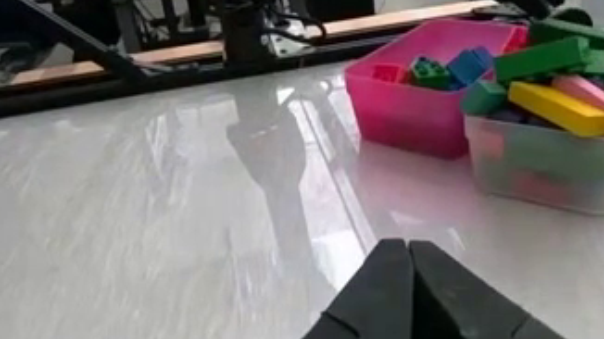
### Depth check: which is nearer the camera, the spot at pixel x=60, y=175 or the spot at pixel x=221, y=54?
The spot at pixel x=60, y=175

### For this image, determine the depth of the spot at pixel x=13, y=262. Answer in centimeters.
47.9 cm

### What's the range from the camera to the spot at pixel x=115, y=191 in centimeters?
55.6 cm

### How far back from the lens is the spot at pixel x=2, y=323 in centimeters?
41.6 cm

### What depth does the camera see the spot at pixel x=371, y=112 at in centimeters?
55.6 cm

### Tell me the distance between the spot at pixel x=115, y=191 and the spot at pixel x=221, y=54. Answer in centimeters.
32.7 cm

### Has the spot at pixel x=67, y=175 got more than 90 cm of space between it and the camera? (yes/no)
No

